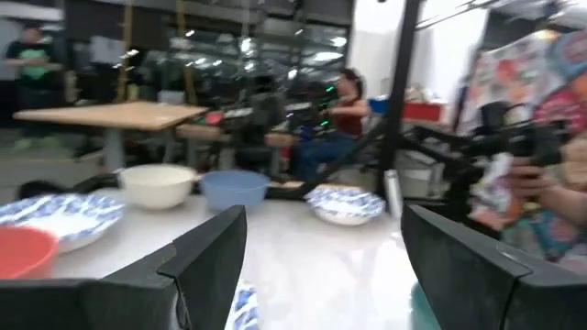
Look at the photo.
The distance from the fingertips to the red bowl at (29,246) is 430 mm.
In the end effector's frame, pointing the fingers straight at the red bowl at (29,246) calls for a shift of 339 mm left and 160 mm down.
